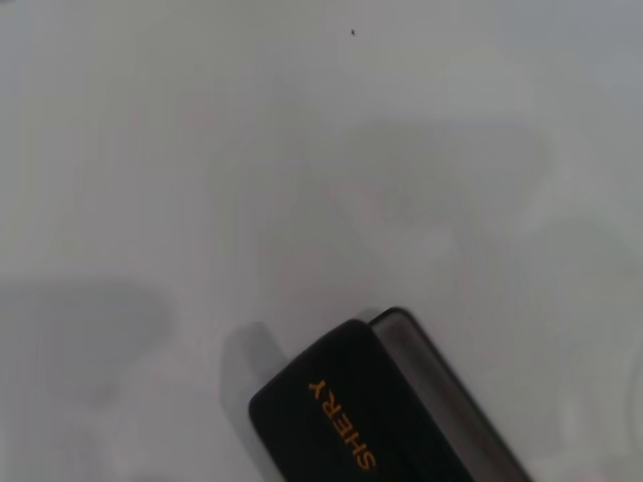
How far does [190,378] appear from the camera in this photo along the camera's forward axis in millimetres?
248

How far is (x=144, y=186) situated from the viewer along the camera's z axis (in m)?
0.272

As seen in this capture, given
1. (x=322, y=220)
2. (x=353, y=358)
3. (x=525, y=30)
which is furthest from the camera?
(x=525, y=30)

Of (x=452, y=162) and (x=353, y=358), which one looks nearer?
(x=353, y=358)

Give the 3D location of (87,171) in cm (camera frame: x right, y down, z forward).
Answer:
(-9.9, -3.2, 27.0)

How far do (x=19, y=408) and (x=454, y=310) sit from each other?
0.597 feet

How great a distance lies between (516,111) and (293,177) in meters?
0.123

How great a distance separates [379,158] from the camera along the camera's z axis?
29.4cm

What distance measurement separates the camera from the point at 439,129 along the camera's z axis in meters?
0.304

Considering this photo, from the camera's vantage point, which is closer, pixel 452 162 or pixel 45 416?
pixel 45 416

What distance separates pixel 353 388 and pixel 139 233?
11.4 centimetres

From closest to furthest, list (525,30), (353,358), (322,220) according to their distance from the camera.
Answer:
1. (353,358)
2. (322,220)
3. (525,30)

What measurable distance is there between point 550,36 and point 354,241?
0.168 m

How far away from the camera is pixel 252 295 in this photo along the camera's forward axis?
0.861 ft

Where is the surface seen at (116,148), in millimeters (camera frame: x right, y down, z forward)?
(-89, -43, 276)

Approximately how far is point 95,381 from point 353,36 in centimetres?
20.5

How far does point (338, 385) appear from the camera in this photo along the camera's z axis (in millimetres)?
224

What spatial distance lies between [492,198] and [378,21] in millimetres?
110

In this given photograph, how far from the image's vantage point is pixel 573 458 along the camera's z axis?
0.856ft

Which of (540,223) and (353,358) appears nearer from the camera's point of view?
(353,358)

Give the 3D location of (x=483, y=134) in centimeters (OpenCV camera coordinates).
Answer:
(8.5, -5.5, 30.8)

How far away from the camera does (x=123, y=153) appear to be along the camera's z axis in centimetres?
27.5

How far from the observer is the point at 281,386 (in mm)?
232
